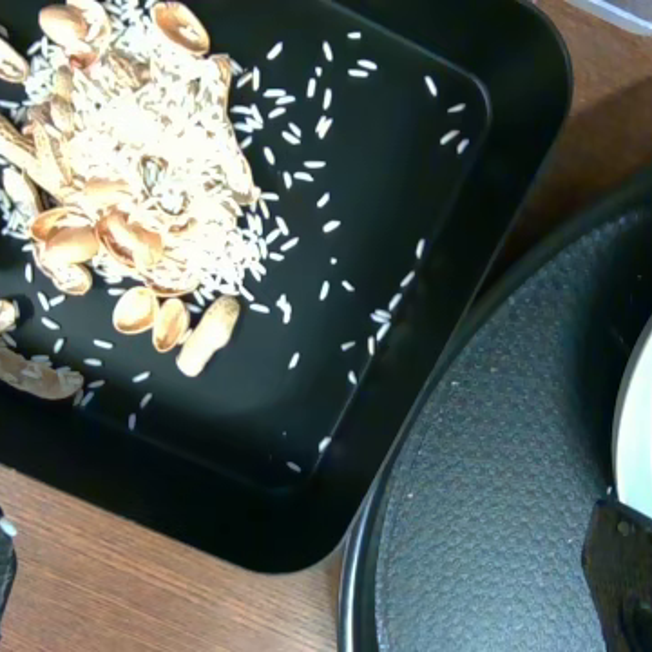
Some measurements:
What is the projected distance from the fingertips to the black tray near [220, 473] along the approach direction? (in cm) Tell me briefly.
Roughly 10.5 cm ahead of the tips.
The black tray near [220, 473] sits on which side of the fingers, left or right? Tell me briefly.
Left, judging by the image.
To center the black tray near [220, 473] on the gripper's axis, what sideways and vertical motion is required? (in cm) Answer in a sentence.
Shift 3.1 cm to the left and 7.6 cm down.
